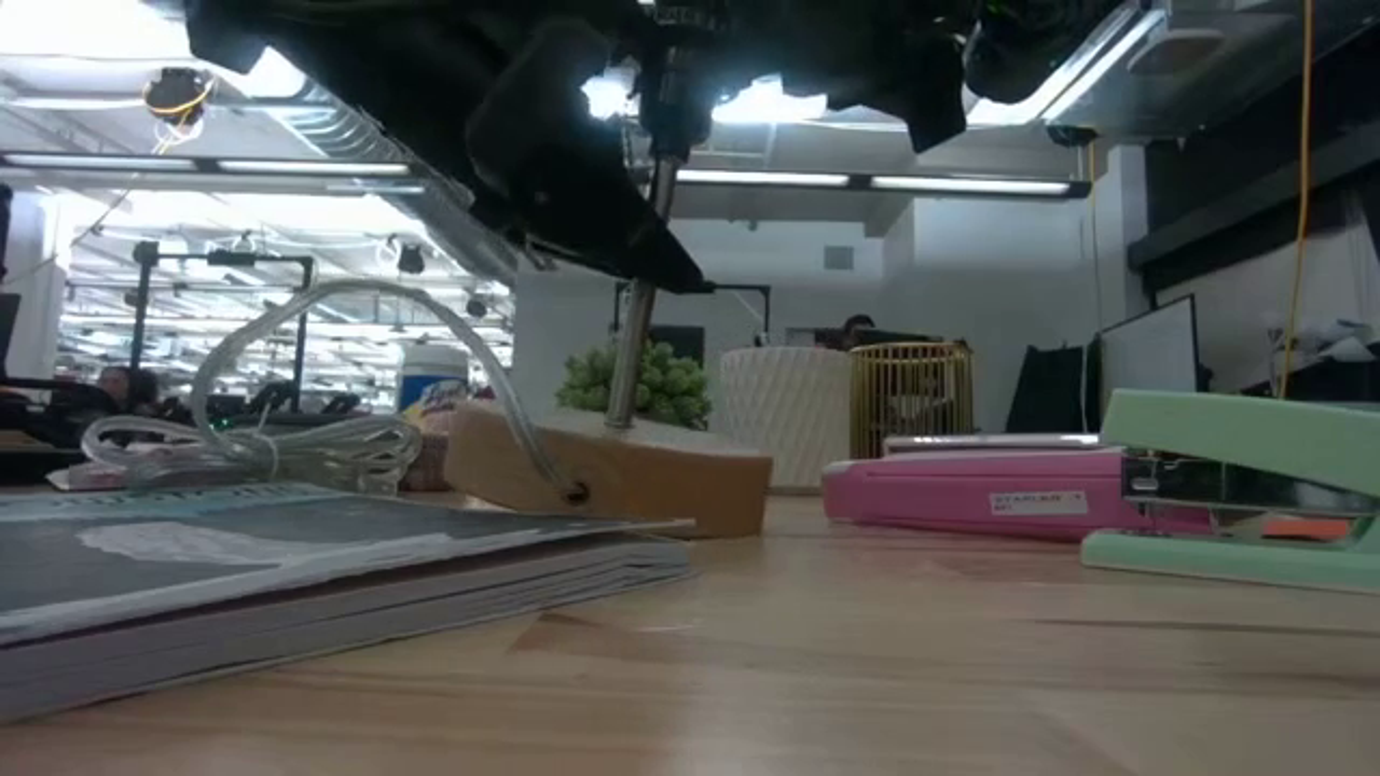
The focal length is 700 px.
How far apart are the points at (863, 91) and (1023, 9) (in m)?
0.10
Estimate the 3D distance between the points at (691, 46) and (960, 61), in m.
0.16
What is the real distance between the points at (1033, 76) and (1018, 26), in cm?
4.0
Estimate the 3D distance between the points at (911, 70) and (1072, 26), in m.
0.09
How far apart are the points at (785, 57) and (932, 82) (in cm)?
9.3
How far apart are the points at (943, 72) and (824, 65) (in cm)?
9.1
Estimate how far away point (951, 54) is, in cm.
41.3
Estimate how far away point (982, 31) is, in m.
0.41
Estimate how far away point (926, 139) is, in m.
0.44
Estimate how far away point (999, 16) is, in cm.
40.0
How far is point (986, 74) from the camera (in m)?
0.43
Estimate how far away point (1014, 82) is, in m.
0.43
